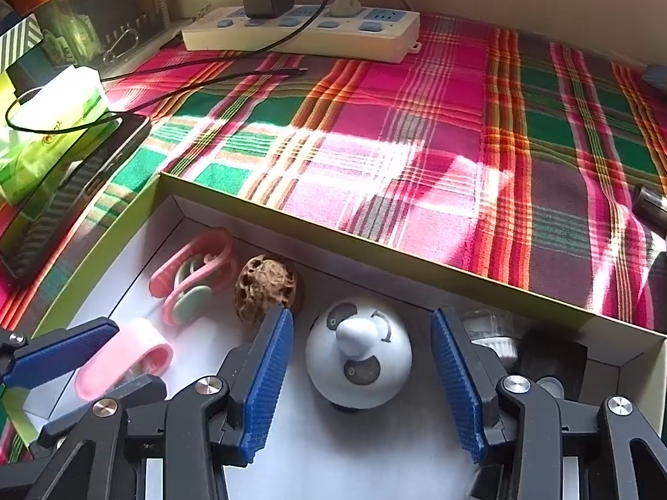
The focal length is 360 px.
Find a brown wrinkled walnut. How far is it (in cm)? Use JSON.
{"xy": [267, 282], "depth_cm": 12.9}
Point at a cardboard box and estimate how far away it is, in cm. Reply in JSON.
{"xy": [365, 494], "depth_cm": 10.3}
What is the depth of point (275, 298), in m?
0.13
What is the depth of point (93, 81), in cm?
24.1
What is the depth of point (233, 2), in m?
0.41
